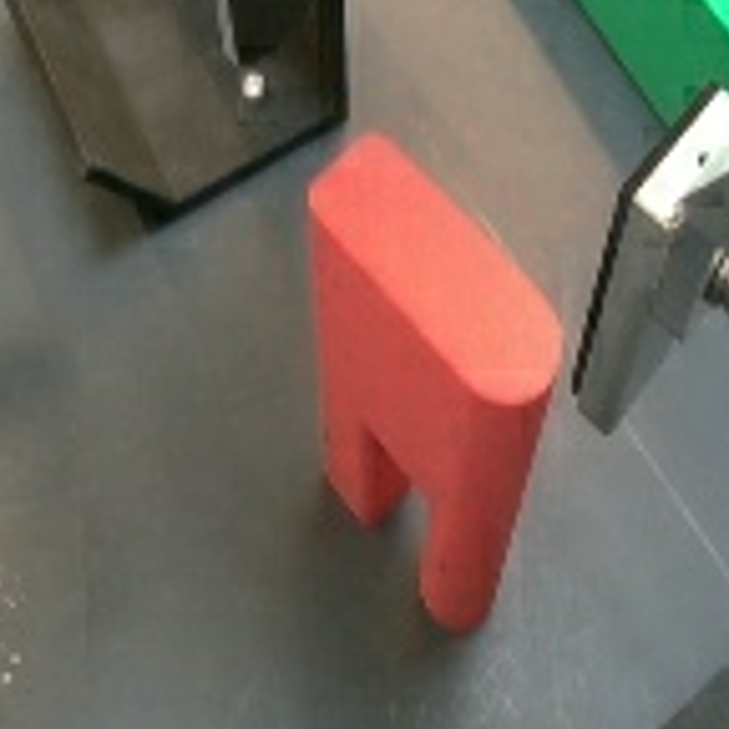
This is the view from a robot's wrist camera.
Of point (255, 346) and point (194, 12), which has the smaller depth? point (255, 346)
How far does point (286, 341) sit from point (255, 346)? ~1.1 centimetres
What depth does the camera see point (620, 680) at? ~23.3 centimetres
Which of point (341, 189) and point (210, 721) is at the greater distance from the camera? point (210, 721)
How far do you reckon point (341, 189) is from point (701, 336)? ~16.6 centimetres
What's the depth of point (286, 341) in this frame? ~28.3 centimetres
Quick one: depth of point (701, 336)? ~28.2 centimetres
